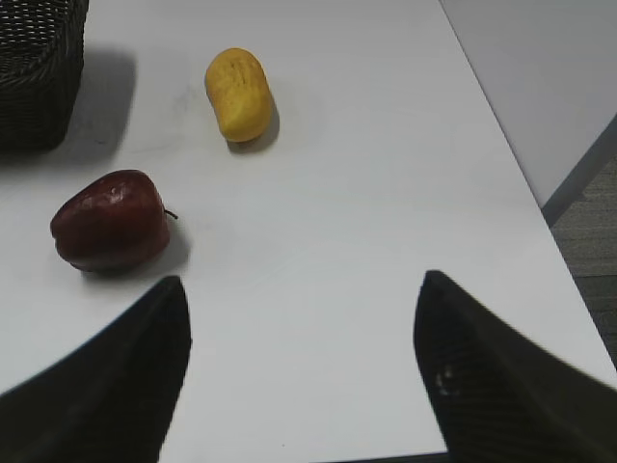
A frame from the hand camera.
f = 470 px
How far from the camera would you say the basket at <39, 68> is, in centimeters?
37 cm

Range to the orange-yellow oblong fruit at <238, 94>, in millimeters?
443 mm

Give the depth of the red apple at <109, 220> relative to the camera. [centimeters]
34 cm

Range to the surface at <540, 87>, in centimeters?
43 cm

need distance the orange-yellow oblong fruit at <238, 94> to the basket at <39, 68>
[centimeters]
16 cm

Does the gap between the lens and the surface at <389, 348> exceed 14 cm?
yes

